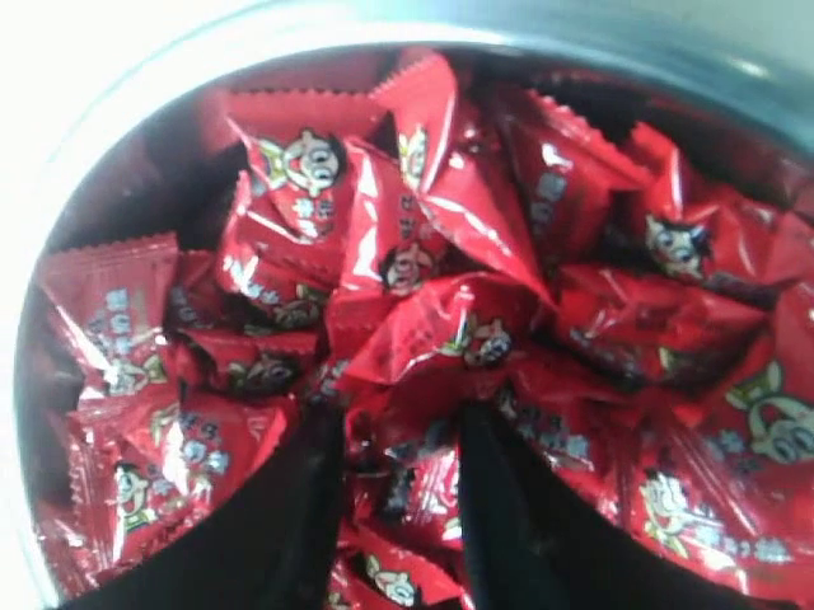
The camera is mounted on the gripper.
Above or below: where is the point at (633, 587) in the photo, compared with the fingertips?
Below.
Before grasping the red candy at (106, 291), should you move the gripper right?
No.
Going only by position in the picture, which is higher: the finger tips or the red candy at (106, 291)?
The red candy at (106, 291).
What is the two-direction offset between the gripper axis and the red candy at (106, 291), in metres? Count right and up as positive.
(-0.065, +0.020)
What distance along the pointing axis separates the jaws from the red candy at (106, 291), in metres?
0.030
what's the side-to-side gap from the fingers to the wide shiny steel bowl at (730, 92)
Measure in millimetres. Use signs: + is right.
+38
